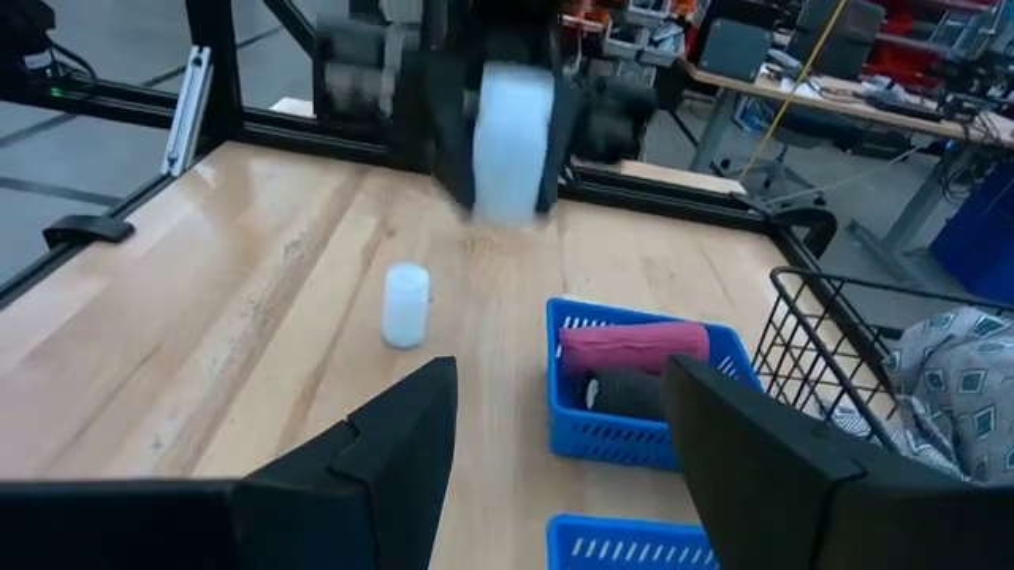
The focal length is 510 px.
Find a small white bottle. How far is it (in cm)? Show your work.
Position in the image: (406, 284)
Endpoints: (402, 348), (409, 262)
Size in pixels = √((409 − 402)² + (348 − 262)²) = 86 px
Real size ≈ 6.8 cm
Depth = focal length × real size / size in pixels = 510 × 6.8 / 86 = 40.3 cm
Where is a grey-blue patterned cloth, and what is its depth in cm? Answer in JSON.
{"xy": [948, 364], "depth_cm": 34.5}
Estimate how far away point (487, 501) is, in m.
0.32
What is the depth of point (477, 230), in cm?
57.3
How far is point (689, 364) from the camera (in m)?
0.10
